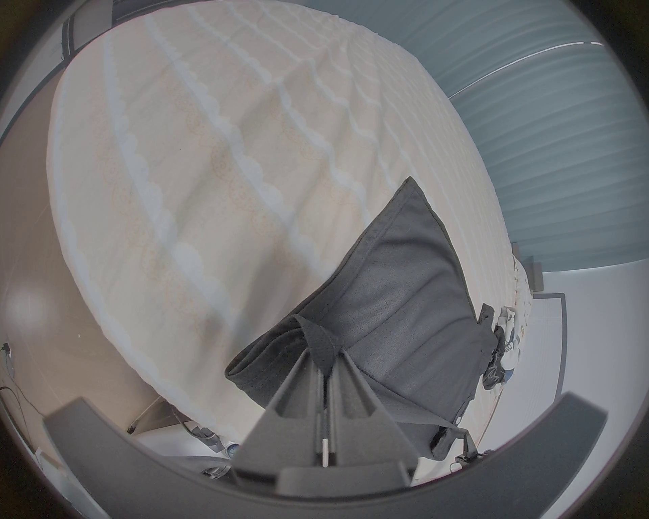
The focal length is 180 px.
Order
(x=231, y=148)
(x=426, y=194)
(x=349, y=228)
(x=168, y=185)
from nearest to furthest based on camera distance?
(x=168, y=185)
(x=231, y=148)
(x=349, y=228)
(x=426, y=194)

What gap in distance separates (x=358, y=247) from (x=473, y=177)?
66.6cm

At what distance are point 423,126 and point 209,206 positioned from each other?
0.454 meters

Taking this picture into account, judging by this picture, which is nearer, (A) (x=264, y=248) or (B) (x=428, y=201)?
(A) (x=264, y=248)

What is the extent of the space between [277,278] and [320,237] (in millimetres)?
51

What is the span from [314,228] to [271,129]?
10.2cm

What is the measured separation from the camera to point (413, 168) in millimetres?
246

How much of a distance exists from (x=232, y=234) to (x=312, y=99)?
0.602 ft

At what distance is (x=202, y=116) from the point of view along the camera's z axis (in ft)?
0.339

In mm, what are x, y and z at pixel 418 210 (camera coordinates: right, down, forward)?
(131, -69, 222)

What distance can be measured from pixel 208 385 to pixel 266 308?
0.072 metres

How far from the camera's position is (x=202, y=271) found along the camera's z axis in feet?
0.336

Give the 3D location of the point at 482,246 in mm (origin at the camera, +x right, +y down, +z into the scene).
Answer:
(464, -39, 407)

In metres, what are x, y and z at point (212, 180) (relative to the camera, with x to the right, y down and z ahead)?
(-0.081, -0.058, 0.108)

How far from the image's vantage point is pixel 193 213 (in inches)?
3.97

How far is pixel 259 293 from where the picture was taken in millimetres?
120

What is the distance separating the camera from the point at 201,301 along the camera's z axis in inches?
3.94

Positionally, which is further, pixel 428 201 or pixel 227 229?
pixel 428 201

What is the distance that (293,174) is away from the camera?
142 millimetres

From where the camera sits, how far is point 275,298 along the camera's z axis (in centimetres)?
12.5

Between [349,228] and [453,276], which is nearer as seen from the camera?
[349,228]

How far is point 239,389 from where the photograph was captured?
0.103 m

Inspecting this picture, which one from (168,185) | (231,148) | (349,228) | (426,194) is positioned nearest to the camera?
(168,185)
